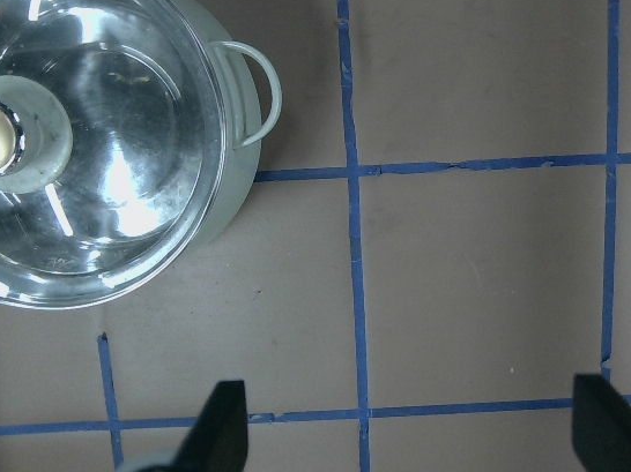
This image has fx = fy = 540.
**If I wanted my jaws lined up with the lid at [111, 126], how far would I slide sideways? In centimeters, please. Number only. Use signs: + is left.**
22.0

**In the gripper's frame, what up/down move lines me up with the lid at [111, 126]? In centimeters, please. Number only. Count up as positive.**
8.2

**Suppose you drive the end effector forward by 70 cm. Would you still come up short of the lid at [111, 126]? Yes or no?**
no

